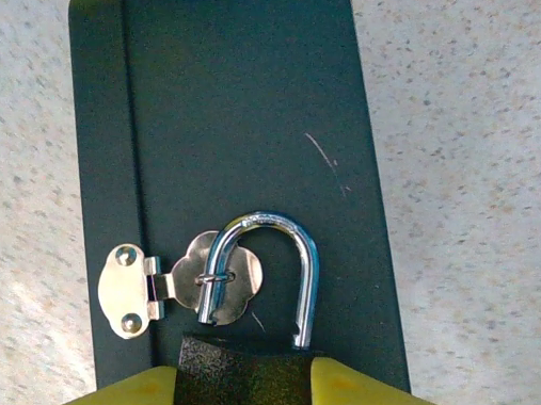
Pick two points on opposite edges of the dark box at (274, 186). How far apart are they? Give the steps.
Physical size ≈ 7.9 cm
Endpoints: (82, 205), (378, 177)
Size in pixels = √((378 - 82)² + (205 - 177)²) = 297 px
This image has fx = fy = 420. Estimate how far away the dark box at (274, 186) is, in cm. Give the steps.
Depth = focal length × physical size / size in pixels = 420 × 7.9 / 297 = 11.2 cm
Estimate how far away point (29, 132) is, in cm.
24.9
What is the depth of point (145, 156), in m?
0.114
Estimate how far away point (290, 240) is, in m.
0.109
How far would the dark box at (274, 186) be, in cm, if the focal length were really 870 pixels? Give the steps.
Depth = focal length × physical size / size in pixels = 870 × 7.9 / 297 = 23.1 cm
